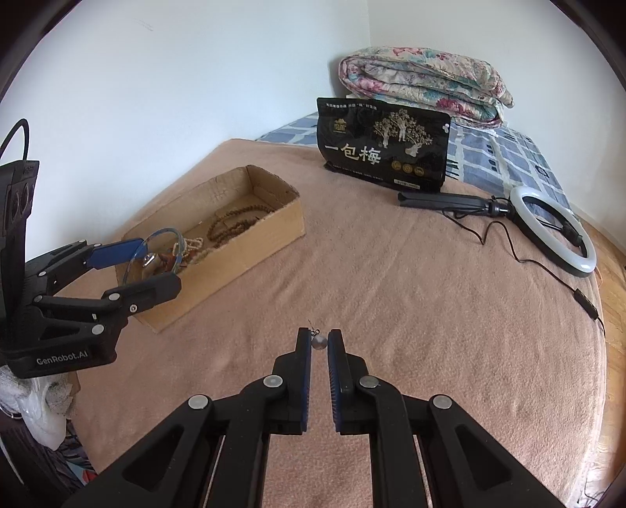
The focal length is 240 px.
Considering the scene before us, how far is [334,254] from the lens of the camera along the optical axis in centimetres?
30.4

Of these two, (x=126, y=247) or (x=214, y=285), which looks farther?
(x=214, y=285)

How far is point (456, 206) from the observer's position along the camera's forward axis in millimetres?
329

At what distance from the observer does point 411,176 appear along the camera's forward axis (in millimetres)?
348

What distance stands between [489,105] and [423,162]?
74.1 cm

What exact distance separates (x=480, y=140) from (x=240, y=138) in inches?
31.74

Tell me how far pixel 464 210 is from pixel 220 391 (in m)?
0.420

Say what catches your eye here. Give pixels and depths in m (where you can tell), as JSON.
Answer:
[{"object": "box", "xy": [250, 242], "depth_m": 0.271}, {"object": "pink blanket", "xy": [430, 313], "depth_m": 0.238}, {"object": "bangle", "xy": [166, 233]}, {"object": "small silver earring", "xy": [318, 342], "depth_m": 0.123}]

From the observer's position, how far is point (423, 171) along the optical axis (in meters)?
0.328

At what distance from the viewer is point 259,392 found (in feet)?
0.237

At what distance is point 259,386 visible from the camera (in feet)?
0.248

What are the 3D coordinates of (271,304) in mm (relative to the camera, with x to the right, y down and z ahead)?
(-49, 38, 266)

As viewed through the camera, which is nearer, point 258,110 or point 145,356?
point 145,356

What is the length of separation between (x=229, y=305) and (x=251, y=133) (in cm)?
63.2

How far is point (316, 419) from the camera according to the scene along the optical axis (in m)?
0.184

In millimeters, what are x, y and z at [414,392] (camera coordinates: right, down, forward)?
(91, 112, 188)

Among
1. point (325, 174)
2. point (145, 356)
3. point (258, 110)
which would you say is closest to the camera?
point (145, 356)

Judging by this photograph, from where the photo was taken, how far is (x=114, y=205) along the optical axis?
401mm
